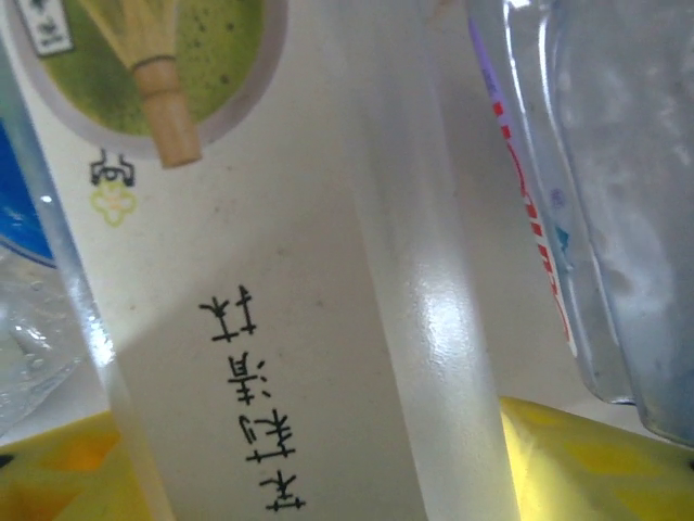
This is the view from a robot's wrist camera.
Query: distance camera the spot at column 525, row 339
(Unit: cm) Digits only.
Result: 10.3
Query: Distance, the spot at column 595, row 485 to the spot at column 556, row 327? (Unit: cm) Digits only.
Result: 5.0
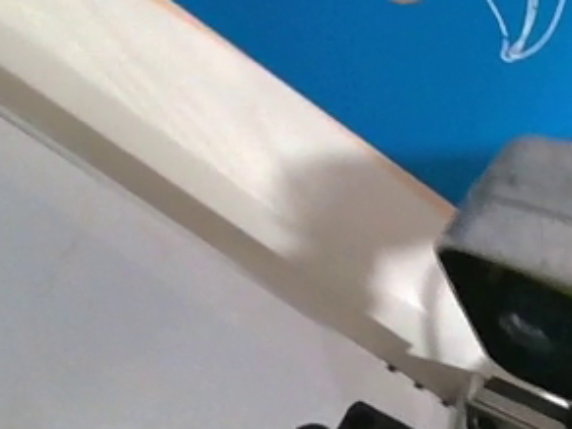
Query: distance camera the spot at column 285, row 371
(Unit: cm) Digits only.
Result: 58.1
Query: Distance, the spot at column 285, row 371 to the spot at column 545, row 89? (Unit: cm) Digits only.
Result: 29.1
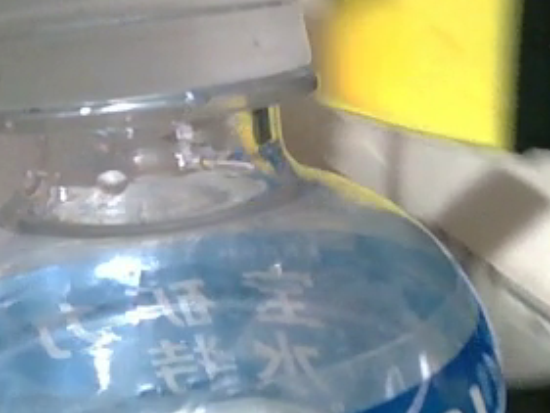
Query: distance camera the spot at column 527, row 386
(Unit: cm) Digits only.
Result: 43.8
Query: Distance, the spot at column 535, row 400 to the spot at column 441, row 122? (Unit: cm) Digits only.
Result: 30.8
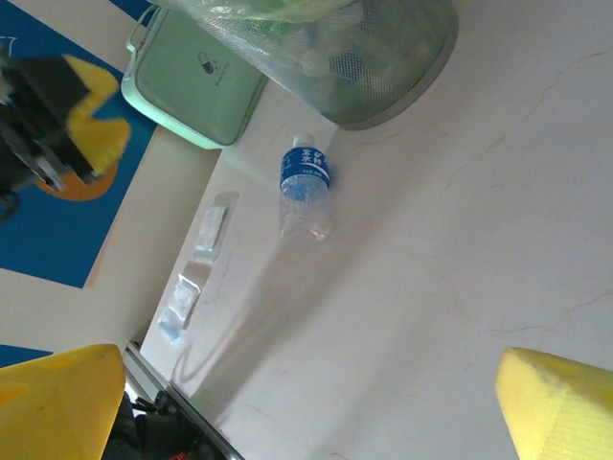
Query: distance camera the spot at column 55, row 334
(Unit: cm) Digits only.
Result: 68.9
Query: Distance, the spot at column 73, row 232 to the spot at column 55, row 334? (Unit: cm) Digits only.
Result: 19.2
